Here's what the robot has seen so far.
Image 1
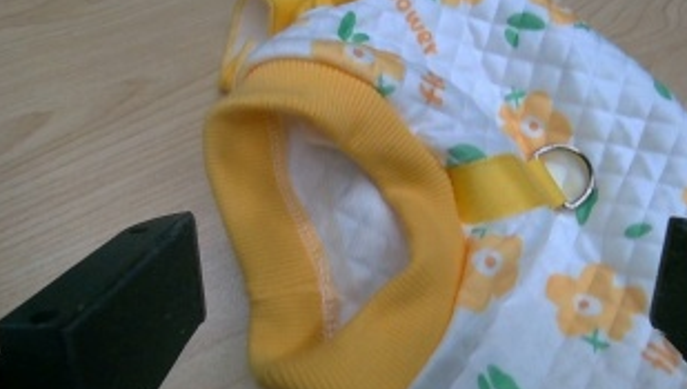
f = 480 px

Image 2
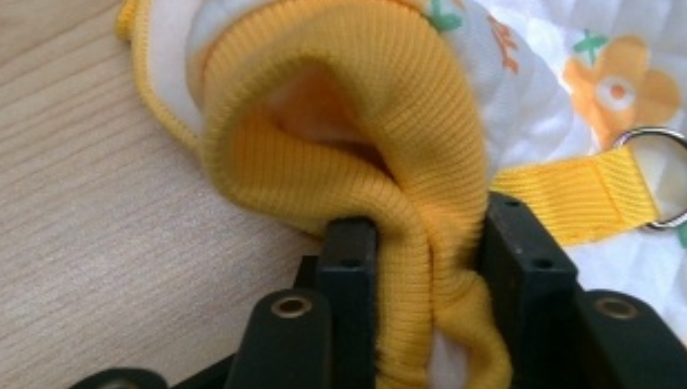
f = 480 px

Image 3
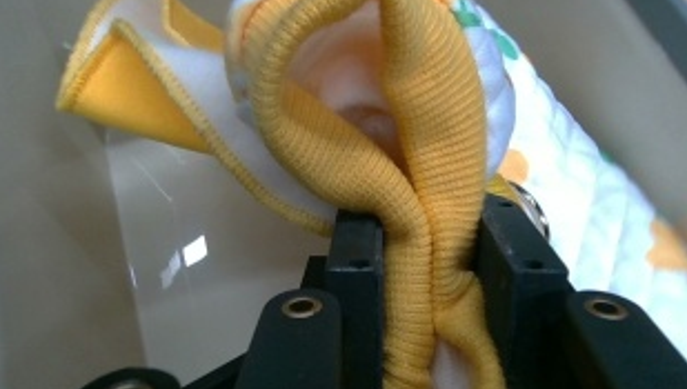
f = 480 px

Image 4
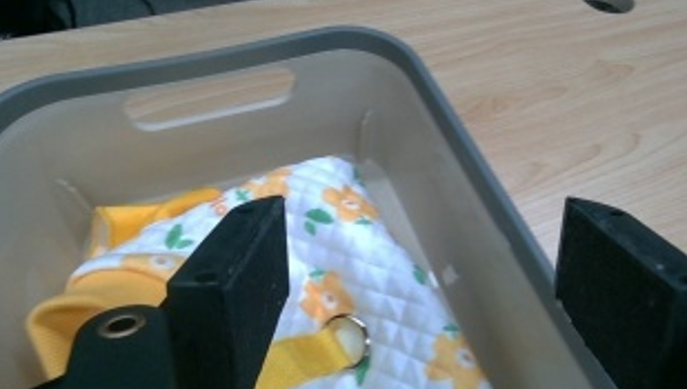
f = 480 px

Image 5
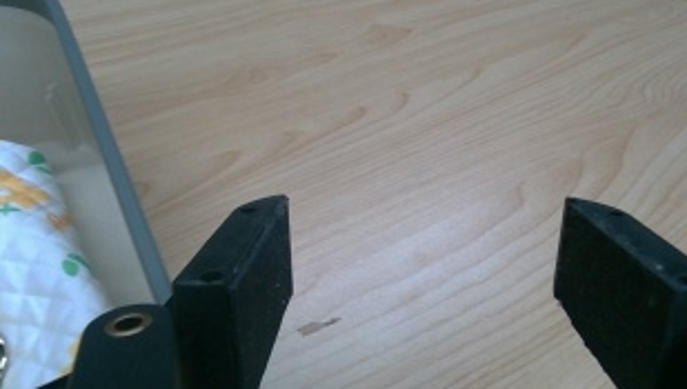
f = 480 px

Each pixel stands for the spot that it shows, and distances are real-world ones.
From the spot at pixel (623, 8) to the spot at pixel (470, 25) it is 15.8 cm.
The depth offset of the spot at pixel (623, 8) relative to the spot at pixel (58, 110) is 16.8 cm.
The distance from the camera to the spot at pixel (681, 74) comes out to 35.6 cm.
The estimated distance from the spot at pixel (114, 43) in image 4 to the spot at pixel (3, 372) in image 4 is 26.9 cm.
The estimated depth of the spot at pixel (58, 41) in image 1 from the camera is 20.5 cm.
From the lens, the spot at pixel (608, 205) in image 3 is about 15.6 cm away.
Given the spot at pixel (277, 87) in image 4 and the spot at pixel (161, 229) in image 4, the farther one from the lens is the spot at pixel (277, 87) in image 4.
